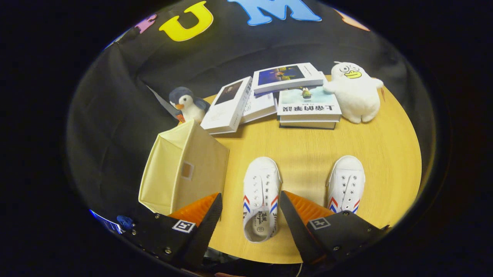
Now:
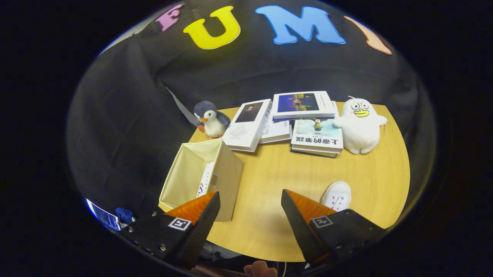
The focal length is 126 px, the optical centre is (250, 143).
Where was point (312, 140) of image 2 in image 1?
[302, 108]
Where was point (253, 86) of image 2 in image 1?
[232, 70]
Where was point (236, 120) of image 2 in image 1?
[215, 103]
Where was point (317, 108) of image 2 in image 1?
[302, 76]
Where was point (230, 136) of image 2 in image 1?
[209, 119]
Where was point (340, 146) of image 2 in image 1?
[338, 112]
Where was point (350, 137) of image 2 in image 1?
[347, 101]
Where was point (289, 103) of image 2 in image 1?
[271, 76]
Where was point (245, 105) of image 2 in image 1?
[224, 87]
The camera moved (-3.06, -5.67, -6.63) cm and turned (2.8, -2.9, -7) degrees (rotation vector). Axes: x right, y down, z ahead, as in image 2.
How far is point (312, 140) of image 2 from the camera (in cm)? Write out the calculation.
In image 1: (302, 108)
Lens distortion: too large to triangulate
Depth ≈ 35.7 cm
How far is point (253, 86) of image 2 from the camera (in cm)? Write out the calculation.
In image 1: (232, 70)
Lens distortion: too large to triangulate
Depth ≈ 65.1 cm
